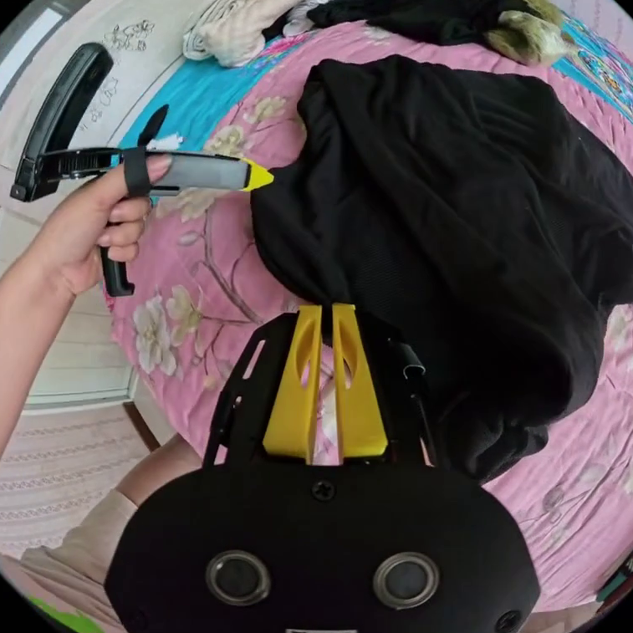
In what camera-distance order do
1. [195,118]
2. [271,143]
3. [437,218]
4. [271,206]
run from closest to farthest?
[437,218] → [271,206] → [271,143] → [195,118]

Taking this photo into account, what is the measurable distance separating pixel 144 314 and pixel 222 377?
0.157m

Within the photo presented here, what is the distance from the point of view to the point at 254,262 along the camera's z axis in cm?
21.0

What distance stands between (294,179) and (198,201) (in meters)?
0.137

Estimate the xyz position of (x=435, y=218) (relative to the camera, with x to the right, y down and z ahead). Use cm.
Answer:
(8.8, -7.2, 15.1)

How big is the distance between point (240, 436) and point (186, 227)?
0.268 m

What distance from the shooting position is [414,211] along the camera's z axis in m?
0.156

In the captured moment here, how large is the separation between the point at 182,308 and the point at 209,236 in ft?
0.275

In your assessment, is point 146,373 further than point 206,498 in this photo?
Yes

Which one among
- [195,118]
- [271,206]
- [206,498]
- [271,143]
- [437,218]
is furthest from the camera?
[195,118]

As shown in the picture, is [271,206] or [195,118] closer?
[271,206]

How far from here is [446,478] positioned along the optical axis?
45 millimetres

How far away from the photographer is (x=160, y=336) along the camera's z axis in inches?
9.76

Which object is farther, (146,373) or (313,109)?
(146,373)

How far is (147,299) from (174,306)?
0.209ft

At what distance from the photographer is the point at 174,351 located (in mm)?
239

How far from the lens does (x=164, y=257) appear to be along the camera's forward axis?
25.2cm

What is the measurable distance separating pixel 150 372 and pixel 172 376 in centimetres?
5.6

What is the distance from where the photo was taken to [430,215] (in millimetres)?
152

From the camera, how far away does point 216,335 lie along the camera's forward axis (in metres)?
0.218

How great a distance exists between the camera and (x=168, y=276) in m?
0.246

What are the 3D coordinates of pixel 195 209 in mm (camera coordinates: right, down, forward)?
(-148, -128, 245)

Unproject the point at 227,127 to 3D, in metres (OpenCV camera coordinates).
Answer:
(-0.133, -0.273, 0.259)
